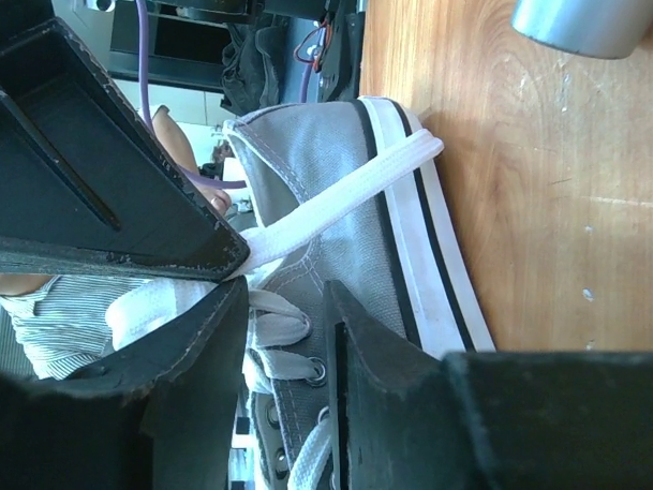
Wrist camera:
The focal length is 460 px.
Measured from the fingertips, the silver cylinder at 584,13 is 105 millimetres away.
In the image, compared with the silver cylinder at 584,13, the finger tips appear lower.
